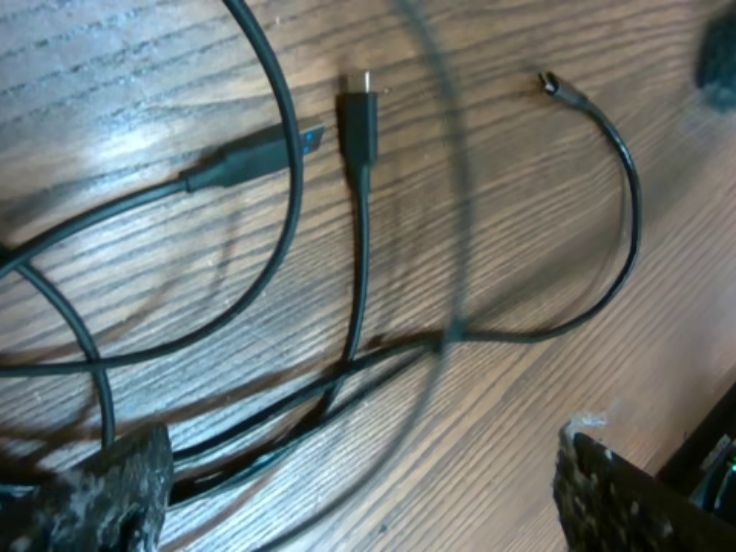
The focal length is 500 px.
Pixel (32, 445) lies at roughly 14 cm from the camera.
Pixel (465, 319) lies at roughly 23 cm from the camera.
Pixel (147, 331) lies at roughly 15 cm from the camera.
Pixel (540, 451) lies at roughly 29 cm from the camera.
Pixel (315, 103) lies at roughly 17 cm from the camera.
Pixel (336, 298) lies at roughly 19 cm from the camera.
